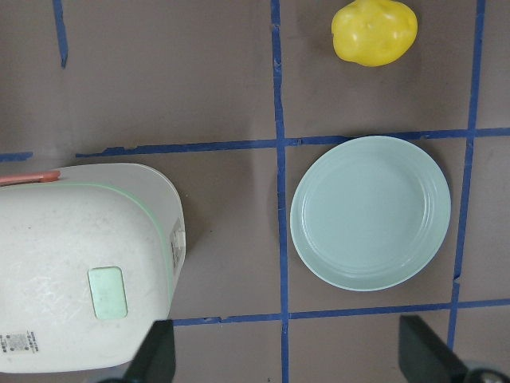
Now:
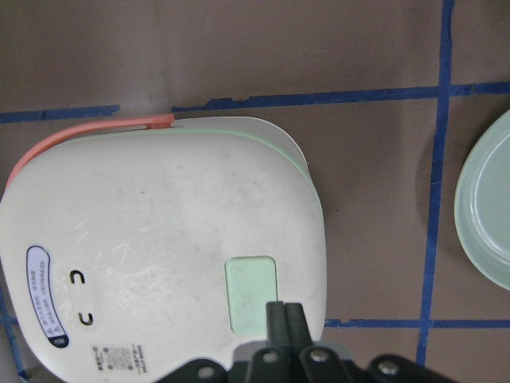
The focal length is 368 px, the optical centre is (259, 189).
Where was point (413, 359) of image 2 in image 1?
[280, 345]
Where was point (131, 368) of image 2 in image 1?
[27, 348]
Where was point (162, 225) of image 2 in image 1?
[43, 248]
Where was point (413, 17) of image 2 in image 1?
[254, 91]
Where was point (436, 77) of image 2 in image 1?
[274, 133]
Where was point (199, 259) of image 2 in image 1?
[70, 270]
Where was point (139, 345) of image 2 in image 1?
[31, 332]
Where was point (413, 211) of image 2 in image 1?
[267, 229]
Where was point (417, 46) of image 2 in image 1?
[258, 111]
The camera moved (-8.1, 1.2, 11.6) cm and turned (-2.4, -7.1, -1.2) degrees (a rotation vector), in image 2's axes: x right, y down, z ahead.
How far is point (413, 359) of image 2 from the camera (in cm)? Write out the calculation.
In image 1: (280, 345)
Lens distortion: small
Without the rotation = (280, 345) rotated by (2.4, 7.1, 1.2) degrees = (322, 330)
Disparity in x = 322 − 413 = -91 px
Pixels from centre = 322 − 259 = 63 px
Depth = (focal length × move right − pixels from centre × move ahead) ÷ disparity = (368 × (-8.1) − 63 × 11.6) ÷ (-91) = (-2980.8 − 730.8) ÷ (-91) = -3711.6 ÷ (-91) = 40.8 cm
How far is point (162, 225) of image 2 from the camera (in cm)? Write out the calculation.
In image 1: (43, 248)
Lens distortion: small
Without the rotation = (43, 248) rotated by (2.4, 7.1, 1.2) degrees = (100, 225)
Disparity in x = 100 − 162 = -62 px
Pixels from centre = 100 − 259 = -159 px
Depth = (focal length × move right − pixels from centre × move ahead) ÷ disparity = (368 × (-8.1) − (-159) × 11.6) ÷ (-62) = (-2980.8 − (-1844.4)) ÷ (-62) = -1136.4 ÷ (-62) = 18.3 cm
